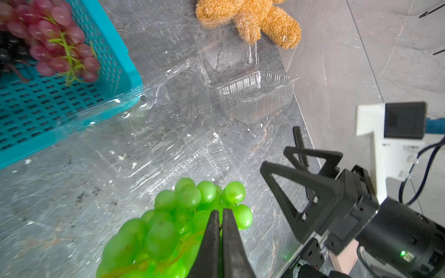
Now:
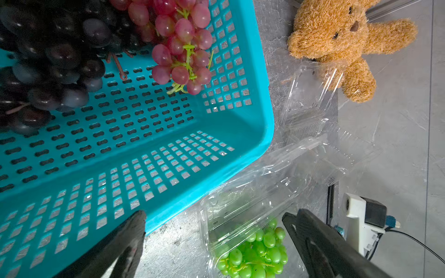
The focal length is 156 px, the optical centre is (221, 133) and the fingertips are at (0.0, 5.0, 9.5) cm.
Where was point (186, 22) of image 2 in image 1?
[44, 22]
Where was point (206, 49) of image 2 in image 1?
[83, 42]
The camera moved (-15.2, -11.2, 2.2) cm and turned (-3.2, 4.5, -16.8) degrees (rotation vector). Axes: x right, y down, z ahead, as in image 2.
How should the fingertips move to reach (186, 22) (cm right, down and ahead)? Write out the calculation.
Match in image 1: (44, 22)
Lens distortion: small
Corrected for the turn = (44, 22) rotated by (3.2, -4.5, 16.8) degrees = (51, -60)
Disparity in x = 51 - 186 = -135 px
Pixels from centre = 51 - 221 = -170 px
Depth = (focal length * move right - pixels from centre * move ahead) / disparity = (156 * (-15.2) - (-170) * 2.2) / (-135) = (-2371.2 - (-374)) / (-135) = -1997.2 / (-135) = 14.8 cm
Right of the camera ~ -3.4 cm
Down from the camera ~ -9.9 cm
Offset = (right, down, depth) - fingertips = (-3.4, -9.9, 14.8) - (0.0, 5.0, 9.5) = (-3.4, -14.9, 5.3) cm
Is that point where the fingertips would close? no
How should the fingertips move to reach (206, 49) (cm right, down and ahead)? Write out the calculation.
Match in image 1: (83, 42)
Lens distortion: small
Corrected for the turn = (83, 42) rotated by (3.2, -4.5, 16.8) degrees = (91, -20)
Disparity in x = 91 - 206 = -115 px
Pixels from centre = 91 - 221 = -130 px
Depth = (focal length * move right - pixels from centre * move ahead) / disparity = (156 * (-15.2) - (-130) * 2.2) / (-115) = (-2371.2 - (-286)) / (-115) = -2085.2 / (-115) = 18.1 cm
Right of the camera ~ -1.8 cm
Down from the camera ~ -9.1 cm
Offset = (right, down, depth) - fingertips = (-1.8, -9.1, 18.1) - (0.0, 5.0, 9.5) = (-1.8, -14.1, 8.6) cm
Is that point where the fingertips would close? no
